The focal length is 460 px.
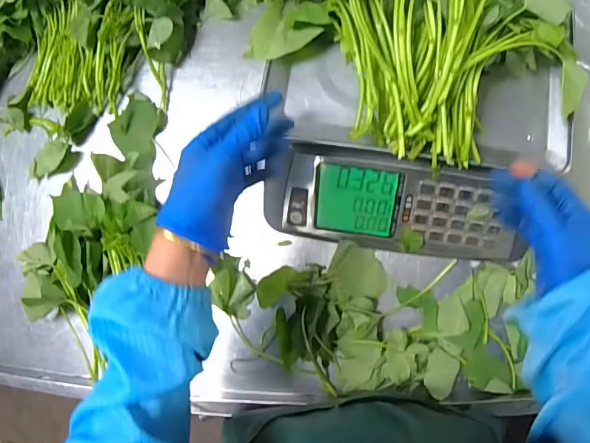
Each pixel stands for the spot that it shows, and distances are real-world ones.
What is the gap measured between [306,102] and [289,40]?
7.0 centimetres

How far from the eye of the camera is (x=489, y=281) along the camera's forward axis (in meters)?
0.517

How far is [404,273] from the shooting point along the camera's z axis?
54.2 cm

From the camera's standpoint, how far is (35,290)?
23.27 inches

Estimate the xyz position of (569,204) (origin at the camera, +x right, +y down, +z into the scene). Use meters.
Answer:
(0.219, -0.018, 0.318)

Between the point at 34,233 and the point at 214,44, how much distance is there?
387 millimetres

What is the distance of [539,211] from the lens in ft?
1.037

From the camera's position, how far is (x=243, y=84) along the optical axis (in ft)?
1.915

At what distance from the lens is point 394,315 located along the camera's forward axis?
538 millimetres

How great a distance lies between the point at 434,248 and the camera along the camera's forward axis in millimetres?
517

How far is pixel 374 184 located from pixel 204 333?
0.251 m

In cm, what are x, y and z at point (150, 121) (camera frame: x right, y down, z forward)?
(-20.1, -13.7, 59.1)

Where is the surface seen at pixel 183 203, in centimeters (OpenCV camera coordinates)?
(-8.4, -1.4, 33.4)

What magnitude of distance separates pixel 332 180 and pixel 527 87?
23.8 centimetres

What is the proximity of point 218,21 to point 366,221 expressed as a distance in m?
0.348

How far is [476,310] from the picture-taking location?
0.515 m

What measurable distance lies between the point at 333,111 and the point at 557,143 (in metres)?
0.237

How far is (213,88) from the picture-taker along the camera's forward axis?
58.8cm
